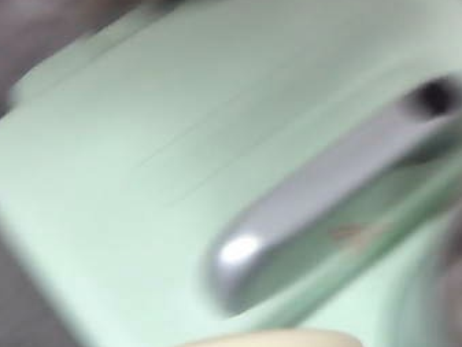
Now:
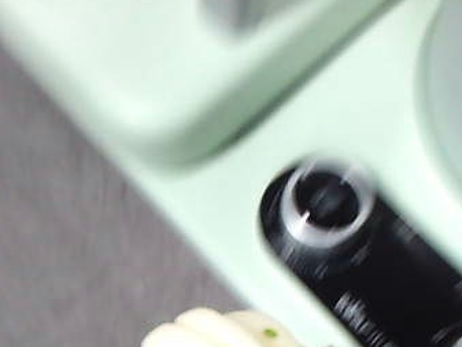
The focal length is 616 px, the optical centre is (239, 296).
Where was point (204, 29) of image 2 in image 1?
[201, 303]
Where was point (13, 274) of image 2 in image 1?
out of view
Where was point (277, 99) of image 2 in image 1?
out of view
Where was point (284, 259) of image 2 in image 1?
out of view
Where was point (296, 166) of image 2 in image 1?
out of view
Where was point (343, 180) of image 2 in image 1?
out of view
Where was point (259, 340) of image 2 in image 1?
out of view
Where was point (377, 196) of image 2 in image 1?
out of view
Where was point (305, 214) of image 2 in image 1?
out of view
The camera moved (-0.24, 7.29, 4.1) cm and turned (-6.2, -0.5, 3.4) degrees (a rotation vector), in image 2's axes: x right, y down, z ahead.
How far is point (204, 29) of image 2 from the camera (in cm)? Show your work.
Same point in image 1: (201, 303)
Lens distortion: small
With the camera's turn undone = (201, 303) rotated by (6.2, 0.5, -3.4) degrees = (205, 238)
Shift in y = 238 − 29 = 209 px
Pixels from centre = 238 − 296 = -58 px
Depth = (focal length × move down − pixels from centre × move ahead) ÷ shift = (616 × 7.29 − (-58) × 4.1) ÷ 209 = (4490.64 − (-237.8)) ÷ 209 = 4728.44 ÷ 209 = 22.6 cm
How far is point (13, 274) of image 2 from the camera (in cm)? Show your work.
Same point in image 1: out of view, so can't triangulate
Estimated depth ≈ 30.7 cm
